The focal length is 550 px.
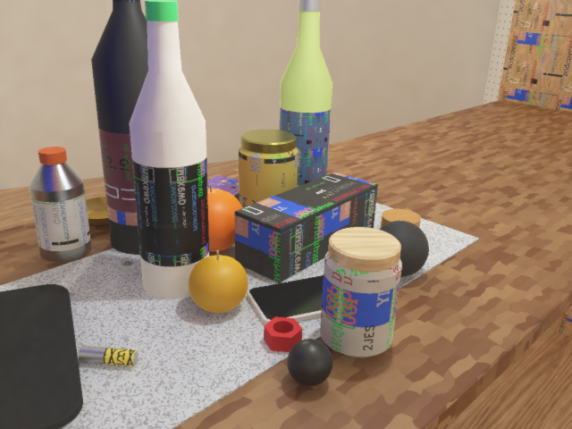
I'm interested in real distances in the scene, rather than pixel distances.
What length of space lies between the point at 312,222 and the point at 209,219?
0.404ft

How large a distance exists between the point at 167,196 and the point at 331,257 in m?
0.178

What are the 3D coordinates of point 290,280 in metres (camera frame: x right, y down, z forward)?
(0.006, 0.077, 0.642)

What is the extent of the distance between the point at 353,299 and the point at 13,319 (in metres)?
0.331

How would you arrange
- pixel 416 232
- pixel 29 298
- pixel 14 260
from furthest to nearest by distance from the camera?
pixel 14 260, pixel 416 232, pixel 29 298

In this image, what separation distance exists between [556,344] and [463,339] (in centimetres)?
136.8

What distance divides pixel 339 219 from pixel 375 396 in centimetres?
27.2

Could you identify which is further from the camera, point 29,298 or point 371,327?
point 29,298

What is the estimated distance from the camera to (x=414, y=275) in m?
0.660

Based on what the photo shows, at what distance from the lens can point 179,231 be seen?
22.31 inches

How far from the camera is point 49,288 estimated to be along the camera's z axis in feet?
1.939

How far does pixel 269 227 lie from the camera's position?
617 millimetres

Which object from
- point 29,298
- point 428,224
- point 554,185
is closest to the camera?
point 29,298

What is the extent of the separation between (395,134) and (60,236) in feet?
2.764

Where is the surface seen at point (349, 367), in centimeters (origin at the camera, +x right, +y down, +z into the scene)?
(5.8, 14.0, 50.2)

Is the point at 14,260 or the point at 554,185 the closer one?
the point at 14,260

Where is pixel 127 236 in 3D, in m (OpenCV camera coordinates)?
(-0.197, 0.027, 0.680)

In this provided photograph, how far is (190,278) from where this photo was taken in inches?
22.05

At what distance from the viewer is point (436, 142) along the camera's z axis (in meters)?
1.226

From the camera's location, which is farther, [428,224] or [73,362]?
[428,224]

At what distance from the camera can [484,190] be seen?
0.947 m

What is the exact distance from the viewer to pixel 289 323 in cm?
53.4

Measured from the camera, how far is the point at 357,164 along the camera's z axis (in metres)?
1.064
